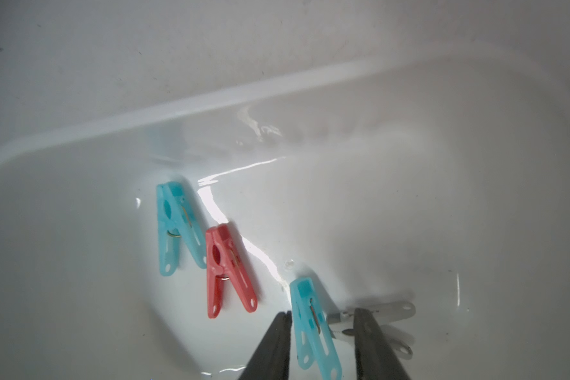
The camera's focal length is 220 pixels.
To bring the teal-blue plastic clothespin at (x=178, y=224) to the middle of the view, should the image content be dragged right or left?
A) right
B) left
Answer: A
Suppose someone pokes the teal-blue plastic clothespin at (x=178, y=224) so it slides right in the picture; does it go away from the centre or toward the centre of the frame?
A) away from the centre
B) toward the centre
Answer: B
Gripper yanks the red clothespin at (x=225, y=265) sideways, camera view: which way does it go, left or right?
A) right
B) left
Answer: A
